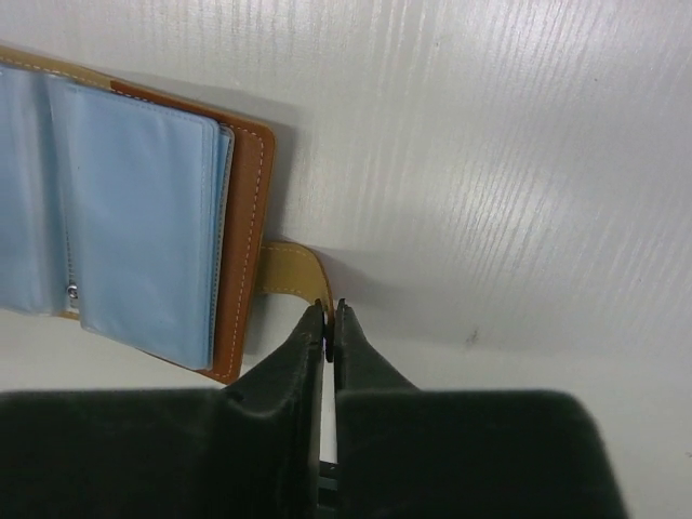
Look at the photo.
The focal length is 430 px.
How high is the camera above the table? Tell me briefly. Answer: The camera is at 6 inches.
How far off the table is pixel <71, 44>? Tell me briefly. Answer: Its height is 0 inches.
